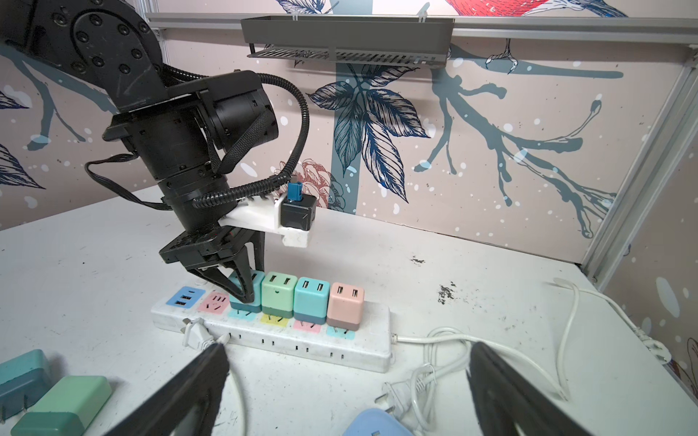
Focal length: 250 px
### On which side of the blue square socket block @ (253, 306), right or left as the camera sees it, should a brace go so it doesn't tip when the gripper pushes it sideways?
left

### If the image is given a quarter turn clockwise, would the white power strip @ (360, 348) end up above or below the blue square socket block @ (253, 306)?
below

